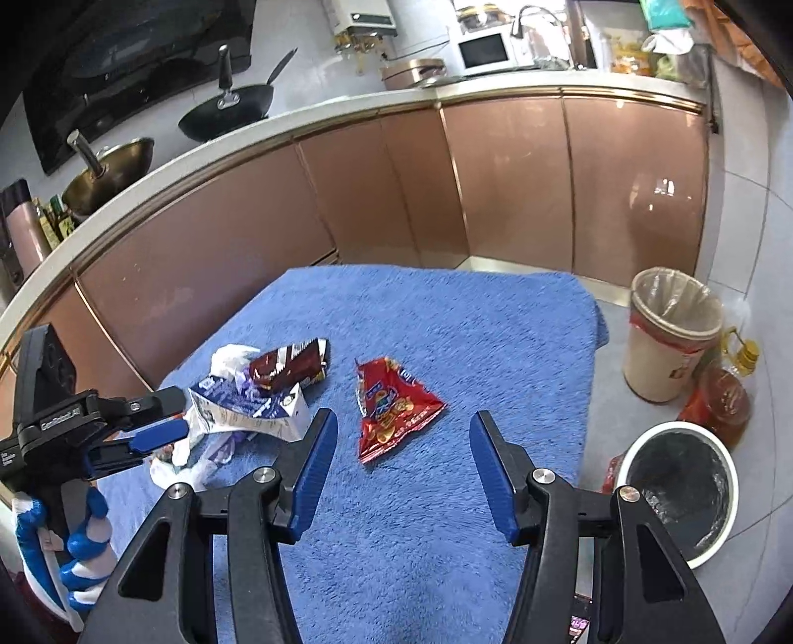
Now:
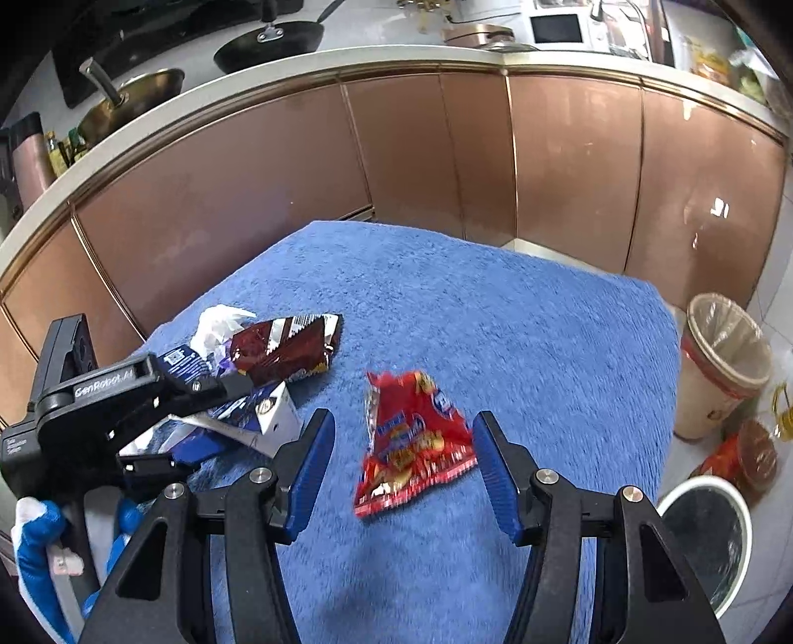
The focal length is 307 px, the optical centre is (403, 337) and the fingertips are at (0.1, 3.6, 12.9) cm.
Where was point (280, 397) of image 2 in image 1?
[297, 393]
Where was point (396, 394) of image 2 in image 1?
[374, 370]
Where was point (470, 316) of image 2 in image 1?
[423, 324]
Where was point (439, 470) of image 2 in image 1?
[413, 423]
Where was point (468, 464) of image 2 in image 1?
[432, 417]
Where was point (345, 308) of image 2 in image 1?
[329, 334]
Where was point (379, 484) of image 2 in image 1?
[374, 439]
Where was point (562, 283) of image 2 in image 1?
[491, 287]
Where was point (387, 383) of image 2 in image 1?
[367, 363]
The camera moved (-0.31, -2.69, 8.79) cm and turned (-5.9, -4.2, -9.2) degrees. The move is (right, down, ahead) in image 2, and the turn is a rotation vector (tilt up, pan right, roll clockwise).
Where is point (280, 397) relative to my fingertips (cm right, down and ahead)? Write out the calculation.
Same point in image 1: (297, 393)
Lens distortion: small
Without the rotation = (297, 393) rotated by (5.9, 4.2, 9.2) degrees = (318, 345)
Shift in y = 345 - 397 = -52 px
Pixels from centre = 345 - 337 = 8 px
Depth = (focal length · move down - pixels from centre · move ahead) / shift = (307 · (-2.69) - 8 · 8.79) / (-52) = (-825.83 - 70.32) / (-52) = -896.15 / (-52) = 17.2 cm
Right of the camera ≈ -7.4 cm
Down from the camera ≈ 3.6 cm
From the fingertips = (right, down, depth) - fingertips = (-7.4, 3.6, 17.2) - (0.1, 3.6, 12.9) = (-7.5, 0.0, 4.3) cm
Between the fingers? no
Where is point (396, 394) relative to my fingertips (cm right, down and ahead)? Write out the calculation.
Same point in image 1: (374, 370)
Lens distortion: small
Without the rotation = (374, 370) rotated by (5.9, 4.2, 9.2) degrees = (394, 335)
Shift in y = 335 - 394 = -59 px
Pixels from centre = 335 - 337 = -2 px
Depth = (focal length · move down - pixels from centre · move ahead) / shift = (307 · (-2.69) - (-2) · 8.79) / (-59) = (-825.83 - (-17.58)) / (-59) = -808.25 / (-59) = 13.7 cm
Right of the camera = (x - centre x) · depth / focal length = (396 - 403) · 13.7 / 307 = -0.3 cm
Down from the camera = (y - centre y) · depth / focal length = (394 - 337) · 13.7 / 307 = 2.5 cm
From the fingertips = (right, down, depth) - fingertips = (-0.3, 2.5, 13.7) - (0.1, 3.6, 12.9) = (-0.4, -1.1, 0.8) cm
Between the fingers? maybe
